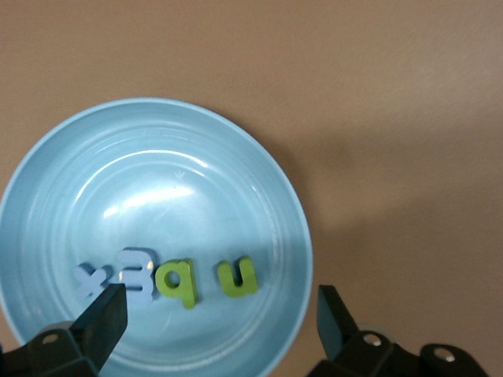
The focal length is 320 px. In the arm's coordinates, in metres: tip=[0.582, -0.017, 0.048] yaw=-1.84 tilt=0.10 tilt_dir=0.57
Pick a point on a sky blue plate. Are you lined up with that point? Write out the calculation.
Sky blue plate: pixel (48, 186)
Going straight down, the gripper lands at: (231, 274)
Offset right in the image ≈ -0.120 m
Offset up in the image ≈ 0.059 m
Image right, in the arm's axes = (cos(yaw), sin(yaw)) = (cos(-1.84), sin(-1.84)) = (-0.266, -0.964)
Image up, in the arm's axes = (-sin(yaw), cos(yaw)) = (0.964, -0.266)
Move = offset right × image right + offset up × image up = -0.120 × (-0.266, -0.964) + 0.059 × (0.964, -0.266) = (0.089, 0.100) m
New position = tip + move = (0.582, -0.017) + (0.089, 0.100) = (0.671, 0.083) m
Length of the move = √(0.089² + 0.100²) = 0.134 m
Lined up (within 0.02 m)? 0.134 ≥ 0.02, so no
